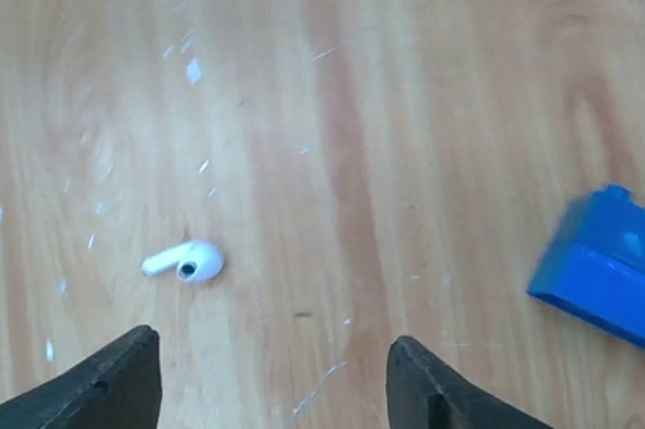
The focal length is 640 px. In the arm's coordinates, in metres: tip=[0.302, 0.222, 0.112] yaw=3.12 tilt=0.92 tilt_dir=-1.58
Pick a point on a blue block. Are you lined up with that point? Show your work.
Blue block: pixel (639, 273)
Spot straight below the gripper: (291, 327)
Offset right in the image ≈ 0.117 m
Offset up in the image ≈ 0.020 m
Image right, in the arm's axes = (cos(yaw), sin(yaw)) = (cos(3.12), sin(3.12)) = (-1.000, 0.022)
Image up, in the arm's axes = (-sin(yaw), cos(yaw)) = (-0.022, -1.000)
Move = offset right × image right + offset up × image up = 0.117 × (-1.000, 0.022) + 0.020 × (-0.022, -1.000) = (-0.117, -0.017) m
New position = tip + move = (0.302, 0.222) + (-0.117, -0.017) = (0.185, 0.205) m
Length of the move = √((-0.117)² + (-0.017)²) = 0.118 m
Lined up (within 0.02 m)? 0.118 ≥ 0.02, so no
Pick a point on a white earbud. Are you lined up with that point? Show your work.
White earbud: pixel (191, 258)
Spot straight below the gripper: (291, 327)
Offset right in the image ≈ -0.039 m
Offset up in the image ≈ 0.027 m
Image right, in the arm's axes = (cos(yaw), sin(yaw)) = (cos(3.12), sin(3.12)) = (-1.000, 0.022)
Image up, in the arm's axes = (-sin(yaw), cos(yaw)) = (-0.022, -1.000)
Move = offset right × image right + offset up × image up = -0.039 × (-1.000, 0.022) + 0.027 × (-0.022, -1.000) = (0.038, -0.028) m
New position = tip + move = (0.302, 0.222) + (0.038, -0.028) = (0.340, 0.194) m
Length of the move = √(0.038² + (-0.028)²) = 0.047 m
Lined up (within 0.02 m)? 0.047 ≥ 0.02, so no
